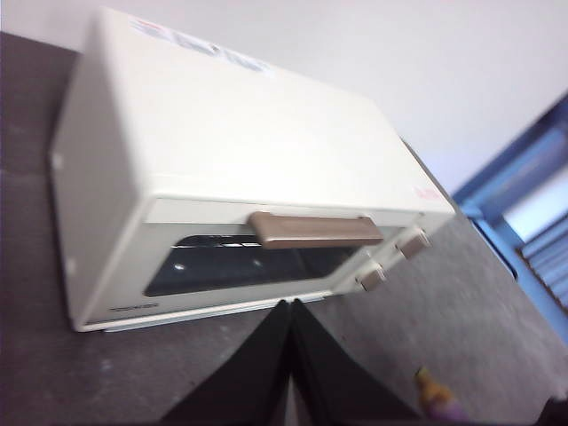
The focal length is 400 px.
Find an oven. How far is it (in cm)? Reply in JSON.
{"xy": [249, 151], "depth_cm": 31.2}
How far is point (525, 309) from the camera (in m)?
0.895
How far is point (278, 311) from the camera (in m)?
0.111
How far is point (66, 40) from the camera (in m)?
0.605
